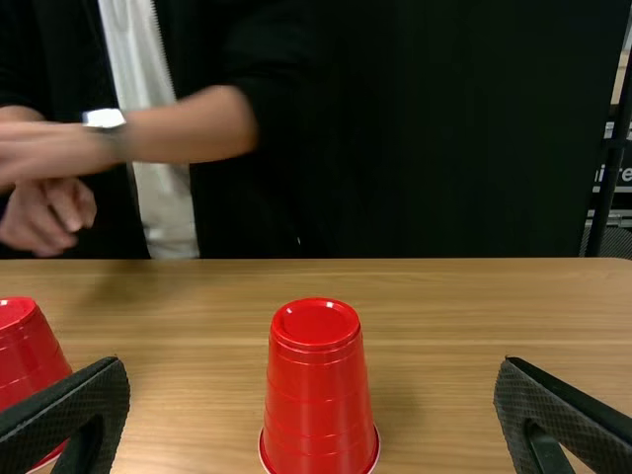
<question>What is the depth value of the spot at pixel (118, 145)?</question>
<answer>16.5 inches.</answer>
<question>What is the distance between the camera and the spot at pixel (533, 111)?</question>
<answer>30.2 inches.</answer>
<question>Tell me: the spot at pixel (376, 164) or the spot at pixel (461, 327), which is nearer the camera?</question>
<answer>The spot at pixel (461, 327).</answer>
<question>Which has more distance from the camera: the spot at pixel (486, 49) or the spot at pixel (294, 358)?</question>
<answer>The spot at pixel (486, 49).</answer>
<question>Depth estimate for the spot at pixel (448, 218), please.</question>
<answer>32.5 inches.</answer>
